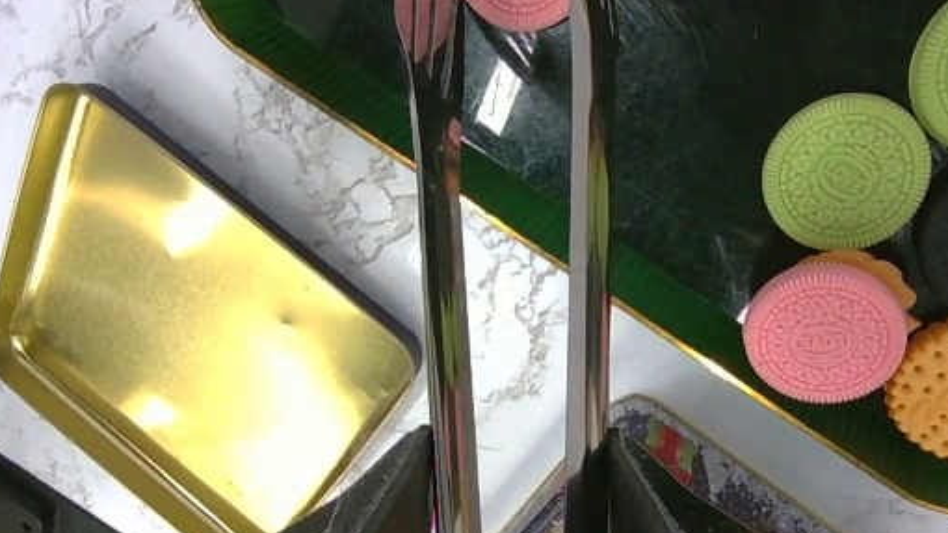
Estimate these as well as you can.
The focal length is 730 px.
Relative to the gripper in the camera image, which side does the pink round cookie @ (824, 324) occupy, left or right?
Answer:
right
In the camera's view, would moving the gripper a little to the left bring it sideways nearer to the pink round cookie?
Answer:
no
